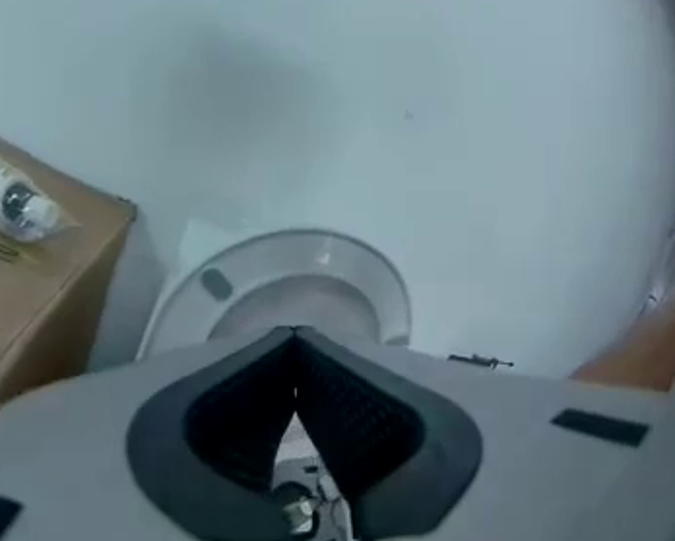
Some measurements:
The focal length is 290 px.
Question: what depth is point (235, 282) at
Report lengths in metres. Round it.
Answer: 0.31 m

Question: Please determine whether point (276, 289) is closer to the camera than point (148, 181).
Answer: yes

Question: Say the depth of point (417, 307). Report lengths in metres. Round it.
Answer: 0.78 m

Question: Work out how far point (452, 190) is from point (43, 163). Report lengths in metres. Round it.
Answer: 0.83 m

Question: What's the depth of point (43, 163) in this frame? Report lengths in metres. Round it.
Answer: 0.32 m

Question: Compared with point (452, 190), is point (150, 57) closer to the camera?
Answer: yes

